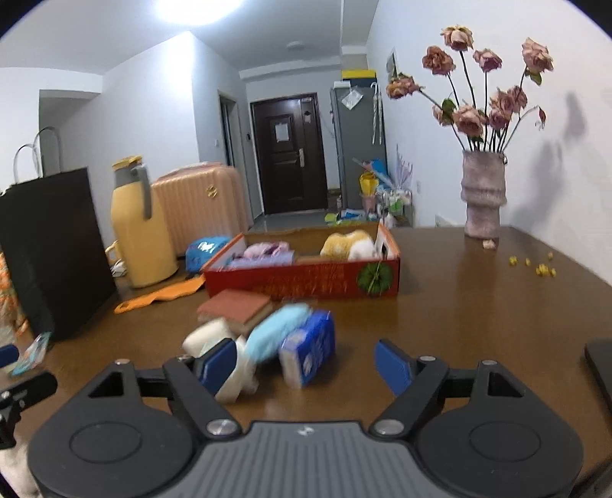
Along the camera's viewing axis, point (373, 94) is 263.2 centimeters out.
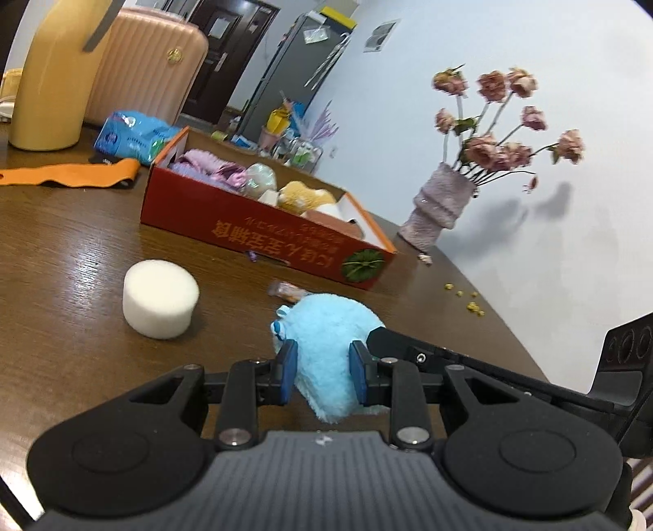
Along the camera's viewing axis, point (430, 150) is 116.3 centimeters out.
